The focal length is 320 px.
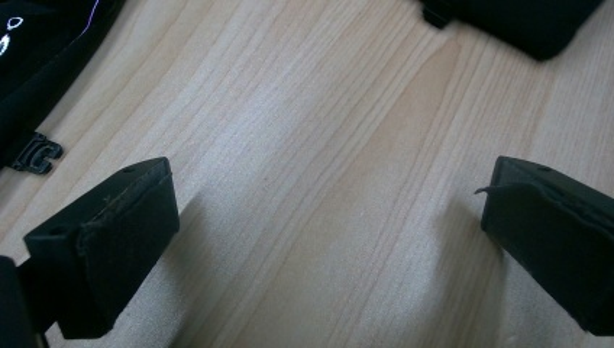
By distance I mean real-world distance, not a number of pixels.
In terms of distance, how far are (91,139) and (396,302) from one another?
111 millimetres

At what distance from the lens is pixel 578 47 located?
125 mm

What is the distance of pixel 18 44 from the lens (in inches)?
4.46

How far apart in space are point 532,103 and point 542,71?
0.65 inches

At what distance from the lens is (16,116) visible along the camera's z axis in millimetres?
103

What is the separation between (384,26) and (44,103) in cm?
13.0

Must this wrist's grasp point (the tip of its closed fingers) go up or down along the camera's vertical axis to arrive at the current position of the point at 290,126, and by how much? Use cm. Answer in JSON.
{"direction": "up", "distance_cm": 1.8}

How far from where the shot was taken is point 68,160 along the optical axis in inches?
4.09

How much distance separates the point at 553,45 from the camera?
11.5cm

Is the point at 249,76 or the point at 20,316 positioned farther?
the point at 249,76

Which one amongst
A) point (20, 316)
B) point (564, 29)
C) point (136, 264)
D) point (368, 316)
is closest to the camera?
point (20, 316)

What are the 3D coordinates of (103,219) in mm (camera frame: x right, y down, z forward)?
(-37, 8, 56)

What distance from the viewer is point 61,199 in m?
0.099

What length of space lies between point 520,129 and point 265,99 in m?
0.091

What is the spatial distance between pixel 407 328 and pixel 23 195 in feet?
0.406

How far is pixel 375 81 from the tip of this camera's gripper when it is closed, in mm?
40

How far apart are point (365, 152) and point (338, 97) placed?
0.078 feet

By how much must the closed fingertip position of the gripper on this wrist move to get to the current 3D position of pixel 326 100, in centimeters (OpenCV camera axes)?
(-0.3, -2.9, 0.2)

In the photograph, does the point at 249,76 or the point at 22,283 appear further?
the point at 249,76

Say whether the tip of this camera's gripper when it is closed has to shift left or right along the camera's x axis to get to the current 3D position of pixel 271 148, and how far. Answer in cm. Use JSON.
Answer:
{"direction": "left", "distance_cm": 2.2}

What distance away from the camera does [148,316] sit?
0.283 feet

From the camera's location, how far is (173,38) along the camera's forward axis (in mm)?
125

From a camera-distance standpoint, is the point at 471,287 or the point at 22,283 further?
the point at 471,287

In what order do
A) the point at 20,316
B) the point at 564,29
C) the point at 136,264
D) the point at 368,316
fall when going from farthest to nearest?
the point at 564,29
the point at 368,316
the point at 136,264
the point at 20,316

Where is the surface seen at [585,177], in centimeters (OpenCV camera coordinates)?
(9.3, 0.1, 10.4)

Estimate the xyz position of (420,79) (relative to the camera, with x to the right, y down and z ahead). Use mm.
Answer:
(43, -36, 118)

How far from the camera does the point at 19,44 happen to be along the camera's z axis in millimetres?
113
